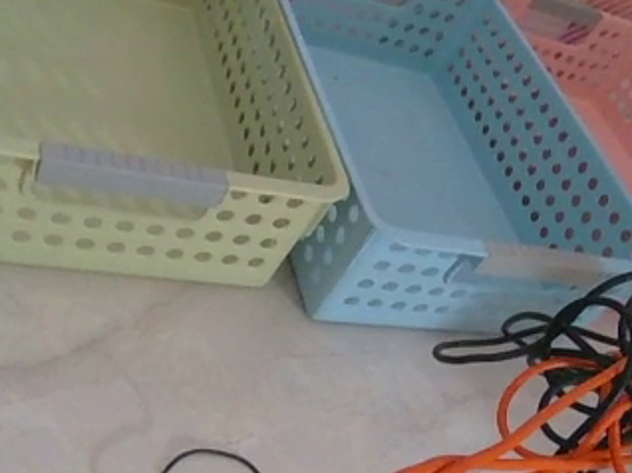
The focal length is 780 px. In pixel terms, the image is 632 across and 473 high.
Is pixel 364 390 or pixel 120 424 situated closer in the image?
pixel 120 424

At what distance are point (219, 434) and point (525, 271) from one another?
173mm

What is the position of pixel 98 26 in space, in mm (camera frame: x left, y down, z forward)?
(144, -138, 514)

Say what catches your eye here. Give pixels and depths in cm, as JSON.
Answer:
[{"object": "green basket", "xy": [82, 233], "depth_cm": 34.6}]

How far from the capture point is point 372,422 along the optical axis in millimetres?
388

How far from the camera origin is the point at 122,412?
0.33 metres

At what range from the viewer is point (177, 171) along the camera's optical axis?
0.32 meters

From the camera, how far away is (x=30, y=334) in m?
0.34

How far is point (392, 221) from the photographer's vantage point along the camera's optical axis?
0.51 metres

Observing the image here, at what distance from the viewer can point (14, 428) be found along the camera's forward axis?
0.987ft

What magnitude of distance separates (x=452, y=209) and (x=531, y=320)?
10.8cm

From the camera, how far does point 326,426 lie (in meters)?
0.37

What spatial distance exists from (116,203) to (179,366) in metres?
0.08

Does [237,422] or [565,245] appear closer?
[237,422]

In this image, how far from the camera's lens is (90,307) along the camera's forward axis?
35.9 centimetres

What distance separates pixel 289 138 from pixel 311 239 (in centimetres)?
5.5

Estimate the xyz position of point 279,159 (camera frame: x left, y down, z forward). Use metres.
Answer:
(0.021, -0.041, 0.429)

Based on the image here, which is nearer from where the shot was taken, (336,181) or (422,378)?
(336,181)
